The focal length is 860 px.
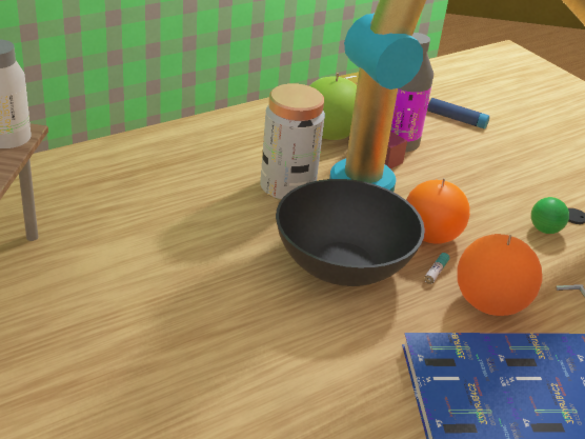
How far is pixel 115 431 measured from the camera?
2.204 ft

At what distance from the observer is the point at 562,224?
0.92 meters

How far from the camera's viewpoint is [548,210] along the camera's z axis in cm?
91.3

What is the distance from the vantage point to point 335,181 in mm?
890

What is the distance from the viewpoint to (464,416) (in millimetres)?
695

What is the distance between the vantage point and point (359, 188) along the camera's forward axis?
35.16 inches

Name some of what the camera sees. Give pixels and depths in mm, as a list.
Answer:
- bowl (348, 231): 896 mm
- ball (549, 215): 912 mm
- bottle (1, 96): 735 mm

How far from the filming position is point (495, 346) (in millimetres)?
764

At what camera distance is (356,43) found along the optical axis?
0.85m
